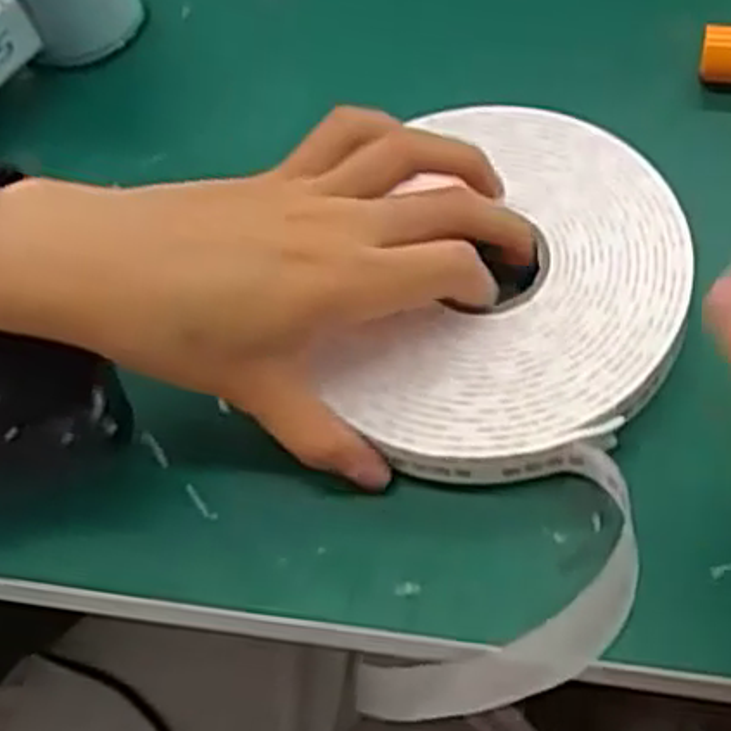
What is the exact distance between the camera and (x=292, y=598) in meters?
0.33

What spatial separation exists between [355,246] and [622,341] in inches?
3.49

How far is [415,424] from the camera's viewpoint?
0.33 metres

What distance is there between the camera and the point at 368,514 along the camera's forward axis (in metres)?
0.34

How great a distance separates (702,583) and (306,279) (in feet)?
0.47

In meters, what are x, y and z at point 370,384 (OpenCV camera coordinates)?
(0.003, 0.005, 0.338)

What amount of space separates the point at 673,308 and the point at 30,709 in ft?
1.17

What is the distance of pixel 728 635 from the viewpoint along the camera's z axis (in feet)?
0.98

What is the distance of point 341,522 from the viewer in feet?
1.12

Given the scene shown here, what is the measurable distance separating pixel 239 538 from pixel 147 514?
0.03 metres

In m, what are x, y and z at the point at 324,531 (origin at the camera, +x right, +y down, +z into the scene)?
(-0.010, 0.049, 0.341)

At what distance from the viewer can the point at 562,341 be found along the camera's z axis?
0.33m

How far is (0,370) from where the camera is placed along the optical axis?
32.5 centimetres

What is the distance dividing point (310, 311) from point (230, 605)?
3.59 inches

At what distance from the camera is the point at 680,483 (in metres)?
0.32

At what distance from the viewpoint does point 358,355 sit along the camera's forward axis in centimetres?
34.2

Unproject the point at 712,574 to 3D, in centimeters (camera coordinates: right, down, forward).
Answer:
(10.2, 6.1, 30.8)

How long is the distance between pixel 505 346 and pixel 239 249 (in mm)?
87
